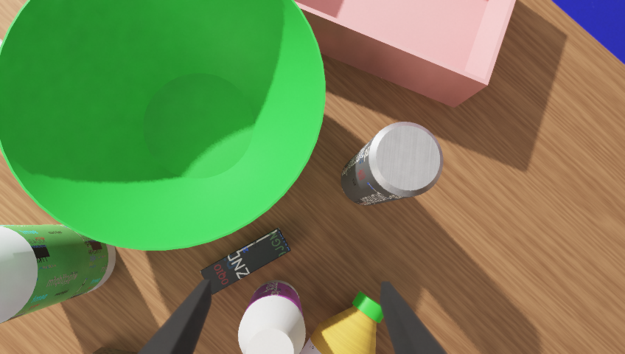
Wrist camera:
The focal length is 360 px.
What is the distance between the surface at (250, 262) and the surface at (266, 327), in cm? 11
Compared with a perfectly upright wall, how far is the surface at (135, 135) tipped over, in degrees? 46
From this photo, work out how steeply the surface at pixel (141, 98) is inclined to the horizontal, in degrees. 44
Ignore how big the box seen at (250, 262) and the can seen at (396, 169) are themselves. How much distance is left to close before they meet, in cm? 8
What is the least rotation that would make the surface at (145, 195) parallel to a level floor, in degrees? 51
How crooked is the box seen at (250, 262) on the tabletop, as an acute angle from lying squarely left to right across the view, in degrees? 29
